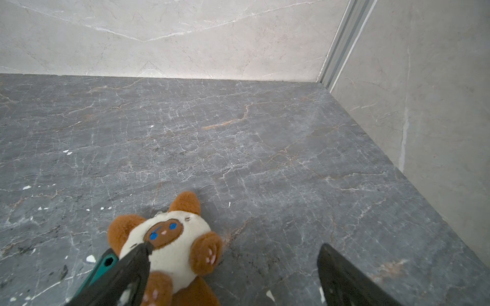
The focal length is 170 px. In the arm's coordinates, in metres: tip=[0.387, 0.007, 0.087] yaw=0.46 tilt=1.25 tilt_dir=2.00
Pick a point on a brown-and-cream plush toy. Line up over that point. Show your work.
Brown-and-cream plush toy: pixel (187, 246)
Where the gripper would land: (233, 283)
Error right in the image ≈ -0.037 m
Error up in the image ≈ 0.014 m
Image right, in the arm's axes = (cos(yaw), sin(yaw)) = (cos(0.46), sin(0.46)) = (0.896, 0.444)
Image up, in the arm's axes = (-sin(yaw), cos(yaw)) = (-0.444, 0.896)
Move = error right * image right + error up * image up = -0.037 * (0.896, 0.444) + 0.014 * (-0.444, 0.896) = (-0.039, -0.004) m
Goal = tip + move = (0.387, 0.007) + (-0.039, -0.004) = (0.348, 0.003) m
Length of the move = sqrt((-0.039)^2 + (-0.004)^2) = 0.039 m
Lined up before moving (within 0.02 m)? 0.039 >= 0.02, so no
